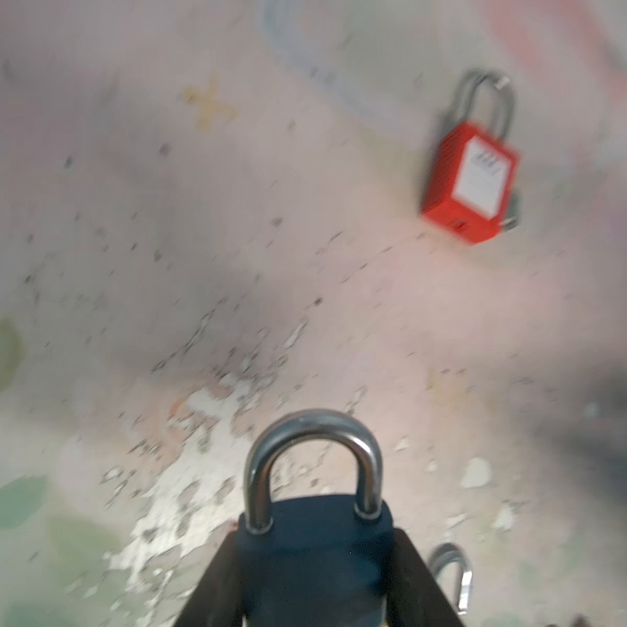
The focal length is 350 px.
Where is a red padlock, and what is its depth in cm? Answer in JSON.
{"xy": [470, 201], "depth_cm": 18.1}
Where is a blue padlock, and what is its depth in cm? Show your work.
Pixel: (313, 545)
Endpoints: (240, 518), (392, 518)
Span in the image = 392 - 240 = 152 px
Physical span ≈ 3.6 cm
Distance = focal length × physical span / span in the image = 350 × 3.6 / 152 = 8.3 cm
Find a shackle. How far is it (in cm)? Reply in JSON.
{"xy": [306, 425], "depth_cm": 7.9}
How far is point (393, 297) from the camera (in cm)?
19.0
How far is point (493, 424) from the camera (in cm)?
21.2
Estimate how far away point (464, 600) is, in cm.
20.5
